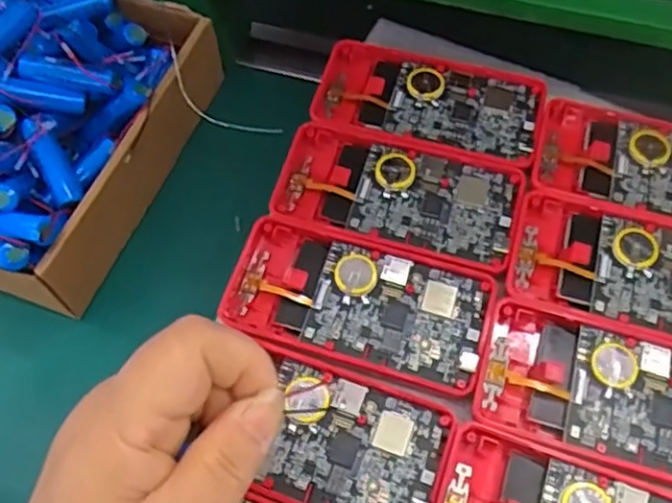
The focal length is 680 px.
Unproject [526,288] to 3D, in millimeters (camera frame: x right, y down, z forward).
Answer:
(91, 18, 326)

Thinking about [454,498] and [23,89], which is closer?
[454,498]

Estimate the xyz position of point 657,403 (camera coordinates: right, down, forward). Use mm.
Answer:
(140, 66, 297)

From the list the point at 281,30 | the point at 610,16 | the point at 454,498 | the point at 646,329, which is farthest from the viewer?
the point at 281,30

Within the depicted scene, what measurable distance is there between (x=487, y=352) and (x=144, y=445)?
169mm

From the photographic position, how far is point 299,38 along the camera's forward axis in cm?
50.2

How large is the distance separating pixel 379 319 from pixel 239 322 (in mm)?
66

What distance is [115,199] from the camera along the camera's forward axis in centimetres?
36.9

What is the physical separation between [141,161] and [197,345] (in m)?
0.208

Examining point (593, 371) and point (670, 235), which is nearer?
point (593, 371)

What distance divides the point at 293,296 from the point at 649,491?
0.175 m

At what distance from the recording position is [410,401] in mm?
304

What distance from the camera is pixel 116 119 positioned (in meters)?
0.376

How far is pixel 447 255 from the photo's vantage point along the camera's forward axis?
33.5cm

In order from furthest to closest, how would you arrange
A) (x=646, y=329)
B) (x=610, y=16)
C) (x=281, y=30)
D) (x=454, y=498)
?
1. (x=281, y=30)
2. (x=610, y=16)
3. (x=646, y=329)
4. (x=454, y=498)

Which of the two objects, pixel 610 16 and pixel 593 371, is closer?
pixel 593 371

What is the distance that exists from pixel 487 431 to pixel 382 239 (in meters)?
0.105

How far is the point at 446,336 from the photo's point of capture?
0.317m

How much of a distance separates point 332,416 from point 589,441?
0.362ft

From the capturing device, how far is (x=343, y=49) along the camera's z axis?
395 mm

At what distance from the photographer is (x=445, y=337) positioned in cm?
31.7

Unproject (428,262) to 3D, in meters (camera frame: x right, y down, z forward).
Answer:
(0.045, 0.005, 0.333)

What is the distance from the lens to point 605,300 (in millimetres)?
320
